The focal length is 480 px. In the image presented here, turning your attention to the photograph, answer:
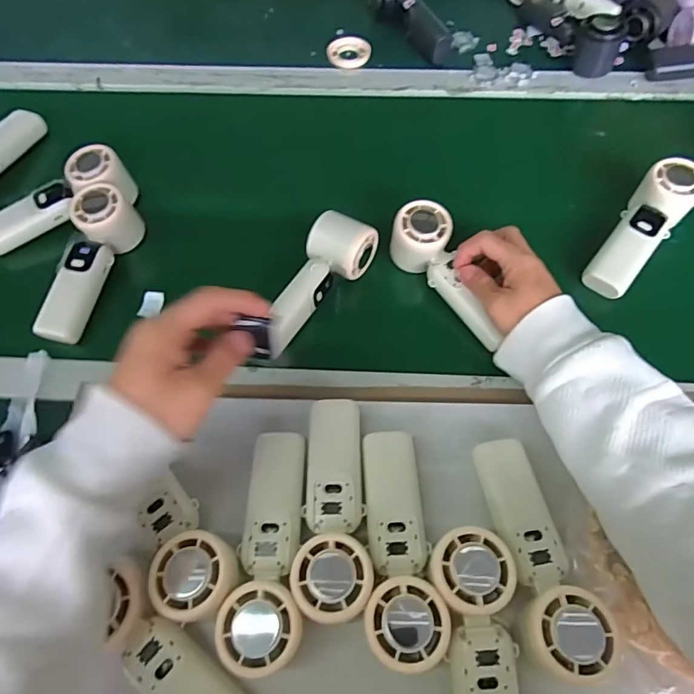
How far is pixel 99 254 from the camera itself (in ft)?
1.586

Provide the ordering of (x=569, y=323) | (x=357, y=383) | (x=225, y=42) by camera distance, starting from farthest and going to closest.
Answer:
1. (x=225, y=42)
2. (x=357, y=383)
3. (x=569, y=323)

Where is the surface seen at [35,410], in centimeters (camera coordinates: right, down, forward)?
(-28.5, 5.8, 43.7)

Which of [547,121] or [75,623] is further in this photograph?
[547,121]

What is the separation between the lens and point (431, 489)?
1.299ft

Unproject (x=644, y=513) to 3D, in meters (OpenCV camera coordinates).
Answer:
(0.200, 0.113, 0.323)

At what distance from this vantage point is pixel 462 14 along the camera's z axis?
713 millimetres

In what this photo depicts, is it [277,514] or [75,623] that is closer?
[75,623]

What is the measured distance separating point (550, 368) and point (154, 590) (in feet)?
1.085

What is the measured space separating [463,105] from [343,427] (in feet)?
1.935

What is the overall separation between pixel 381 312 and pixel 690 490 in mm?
325

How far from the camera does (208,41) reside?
2.231 ft

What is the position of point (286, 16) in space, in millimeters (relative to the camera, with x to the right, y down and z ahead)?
(-89, -487, 704)

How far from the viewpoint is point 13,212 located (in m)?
0.514

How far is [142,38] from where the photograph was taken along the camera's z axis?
0.686m

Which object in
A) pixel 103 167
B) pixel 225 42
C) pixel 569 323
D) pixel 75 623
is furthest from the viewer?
pixel 225 42

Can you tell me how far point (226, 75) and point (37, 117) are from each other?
24.3 cm

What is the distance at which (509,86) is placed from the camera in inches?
24.78

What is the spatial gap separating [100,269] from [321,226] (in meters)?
0.229

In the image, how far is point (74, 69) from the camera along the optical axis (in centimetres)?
66.4

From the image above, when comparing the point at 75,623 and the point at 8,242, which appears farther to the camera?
the point at 8,242

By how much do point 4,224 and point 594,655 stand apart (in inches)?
25.70

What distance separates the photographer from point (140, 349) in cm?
28.5
